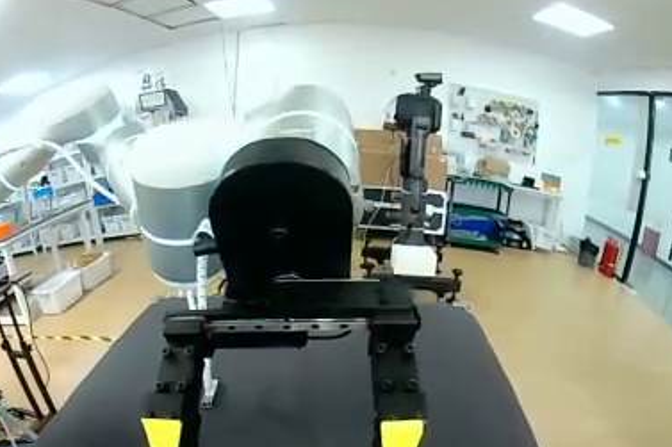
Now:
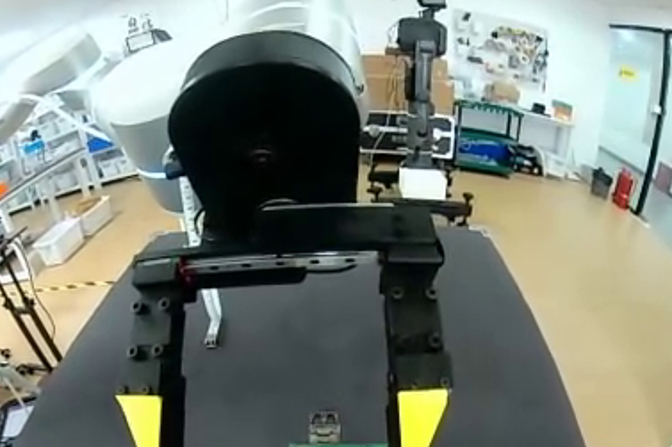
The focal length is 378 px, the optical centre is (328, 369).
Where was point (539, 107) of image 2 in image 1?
[528, 181]
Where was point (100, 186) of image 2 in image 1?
[102, 241]
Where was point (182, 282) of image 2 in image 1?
[205, 336]
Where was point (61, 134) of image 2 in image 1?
[69, 183]
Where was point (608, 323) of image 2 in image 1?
[593, 391]
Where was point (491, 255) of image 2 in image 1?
[473, 329]
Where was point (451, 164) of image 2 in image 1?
[442, 240]
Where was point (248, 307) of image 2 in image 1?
[245, 375]
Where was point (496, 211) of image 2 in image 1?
[484, 286]
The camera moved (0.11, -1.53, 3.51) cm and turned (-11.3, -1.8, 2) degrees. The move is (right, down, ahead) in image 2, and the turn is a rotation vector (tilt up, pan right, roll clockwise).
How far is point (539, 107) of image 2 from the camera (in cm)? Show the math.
Same point in image 1: (528, 181)
Lens distortion: too large to triangulate
Depth ≈ 289.8 cm
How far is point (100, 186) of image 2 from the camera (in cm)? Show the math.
Same point in image 1: (102, 241)
Lens distortion: too large to triangulate
Depth ≈ 373.1 cm
